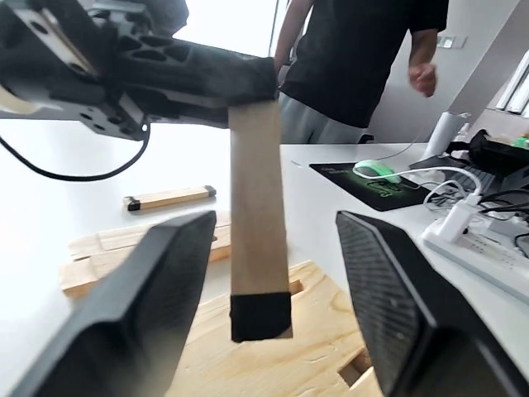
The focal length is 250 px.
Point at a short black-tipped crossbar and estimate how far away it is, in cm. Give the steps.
Position in the image: (169, 198)
Opposite edges: (125, 205), (216, 192)
Span in the image = √((216 - 125)² + (205 - 192)²) = 92 px
Physical span ≈ 13.3 cm
Distance = focal length · physical span / span in the image = 250 · 13.3 / 92 = 36.1 cm
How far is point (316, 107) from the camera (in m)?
0.96
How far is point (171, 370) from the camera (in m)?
0.07
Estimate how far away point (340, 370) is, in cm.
18.8
